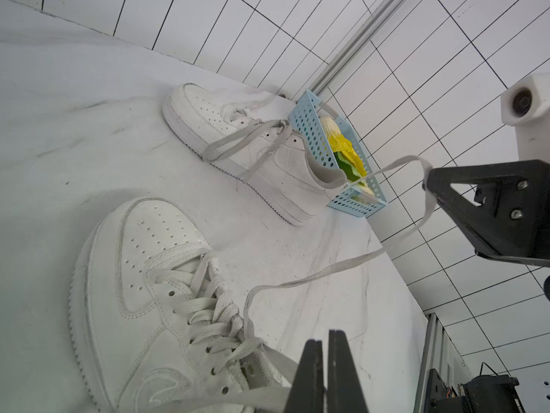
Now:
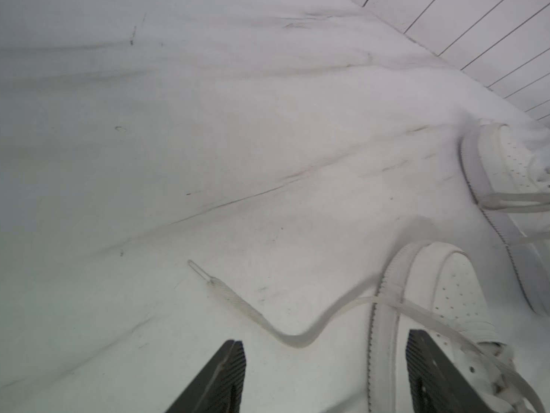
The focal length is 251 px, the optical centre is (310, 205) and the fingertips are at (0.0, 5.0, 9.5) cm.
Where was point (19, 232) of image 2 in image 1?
out of view
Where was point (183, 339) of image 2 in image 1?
out of view
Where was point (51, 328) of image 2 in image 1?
out of view
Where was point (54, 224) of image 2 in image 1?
out of view
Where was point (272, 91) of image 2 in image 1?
out of view
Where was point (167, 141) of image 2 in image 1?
out of view
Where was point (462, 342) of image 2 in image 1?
[156, 275]
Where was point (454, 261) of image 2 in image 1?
[140, 209]
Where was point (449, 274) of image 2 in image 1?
[135, 223]
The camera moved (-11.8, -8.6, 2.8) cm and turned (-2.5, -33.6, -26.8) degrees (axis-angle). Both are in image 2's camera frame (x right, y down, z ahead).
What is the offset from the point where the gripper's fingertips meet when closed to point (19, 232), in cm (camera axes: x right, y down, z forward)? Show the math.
Same point in image 1: out of view, so can't triangulate
Depth by eye ≈ 13.5 cm
Right of the camera = (x − centre x) × depth / focal length = (19 − 310) × 13.5 / 251 = -15.7 cm
Down from the camera = (y − centre y) × depth / focal length = (232 − 205) × 13.5 / 251 = 1.5 cm
From the fingertips = (right, down, depth) − fingertips = (-15.7, 1.5, 13.5) − (0.0, 5.0, 9.5) = (-15.7, -3.5, 4.0) cm
Is that point where the fingertips would close? no
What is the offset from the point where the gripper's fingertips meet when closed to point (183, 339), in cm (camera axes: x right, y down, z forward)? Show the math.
Same point in image 1: out of view, so can't triangulate
Depth by eye ≈ 16.1 cm
Right of the camera ≈ -8.2 cm
Down from the camera ≈ 8.0 cm
From the fingertips = (right, down, depth) − fingertips = (-8.2, 8.0, 16.1) − (0.0, 5.0, 9.5) = (-8.2, 3.0, 6.6) cm
Is that point where the fingertips would close? no
